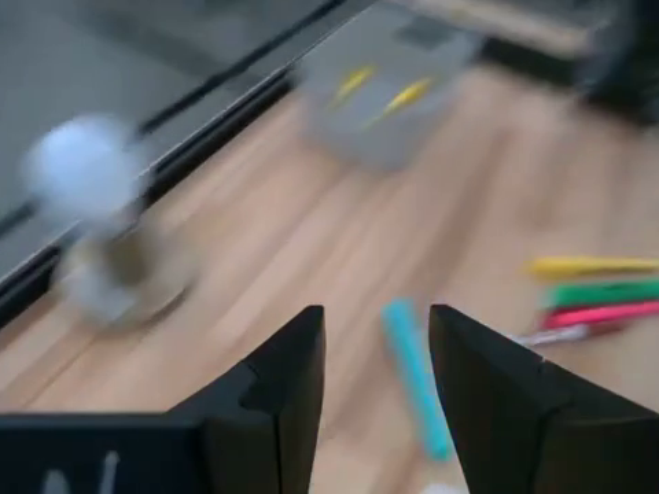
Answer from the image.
What's the camera depth reading for the point at [625, 158]? No need to be exact. Answer: I'd estimate 51 cm.
The point at [365, 336]: more than 23 cm from the lens or not? Answer: Yes.
Please verify whether the lens is less than 100 cm from the point at [88, 74]. Answer: No.
Compared with the point at [125, 261], is the point at [440, 132] farther from the camera? Answer: Yes.
Tell me the distance from the viewpoint to the point at [212, 154]. No need to be exact. Answer: It's roughly 48 cm from the lens.
So how far is the point at [440, 132] from the point at [88, 74]? No need to be exact. Answer: approx 209 cm
